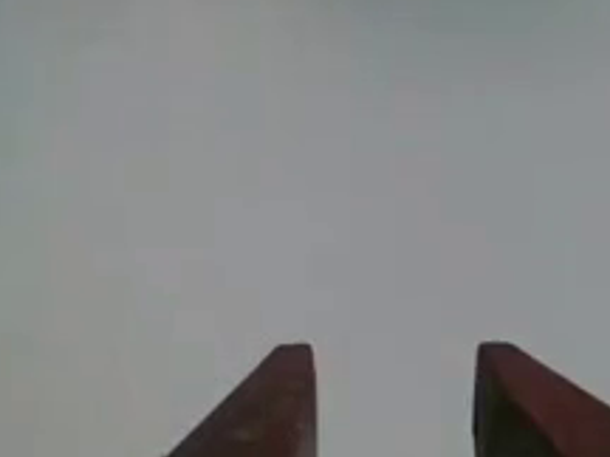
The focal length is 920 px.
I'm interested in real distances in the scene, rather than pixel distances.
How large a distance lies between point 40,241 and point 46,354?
3.3cm

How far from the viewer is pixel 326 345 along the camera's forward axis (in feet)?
0.837

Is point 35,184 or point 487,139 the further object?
point 487,139

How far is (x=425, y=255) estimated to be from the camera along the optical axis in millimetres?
270

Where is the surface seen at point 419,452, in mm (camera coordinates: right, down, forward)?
(31, 60, 246)

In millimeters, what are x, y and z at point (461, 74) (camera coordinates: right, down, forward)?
(50, -49, 297)

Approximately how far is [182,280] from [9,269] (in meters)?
0.047

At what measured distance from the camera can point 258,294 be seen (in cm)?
25.9

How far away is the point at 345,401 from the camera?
249 mm

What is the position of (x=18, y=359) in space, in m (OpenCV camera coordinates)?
(-0.076, 0.035, 0.243)

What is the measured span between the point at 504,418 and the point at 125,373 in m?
0.170

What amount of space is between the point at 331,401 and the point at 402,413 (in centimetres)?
2.0

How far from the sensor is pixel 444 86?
294 millimetres

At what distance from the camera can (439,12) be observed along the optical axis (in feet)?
1.002

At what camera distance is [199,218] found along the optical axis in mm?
265

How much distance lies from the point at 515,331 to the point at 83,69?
15.0 centimetres

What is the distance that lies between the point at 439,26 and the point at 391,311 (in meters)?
0.100

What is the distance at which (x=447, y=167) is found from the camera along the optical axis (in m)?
0.282

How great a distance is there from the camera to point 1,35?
11.06 inches
